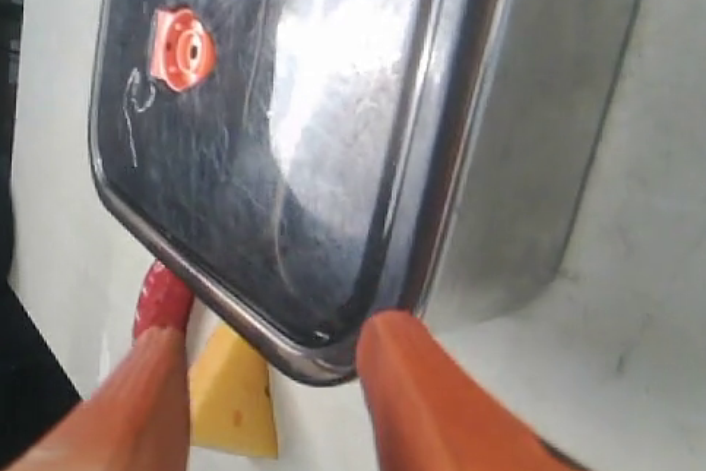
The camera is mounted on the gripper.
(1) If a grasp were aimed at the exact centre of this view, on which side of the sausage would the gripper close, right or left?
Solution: Right.
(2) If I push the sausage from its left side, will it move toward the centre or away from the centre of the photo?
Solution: Toward the centre.
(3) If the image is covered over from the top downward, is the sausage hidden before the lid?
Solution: No.
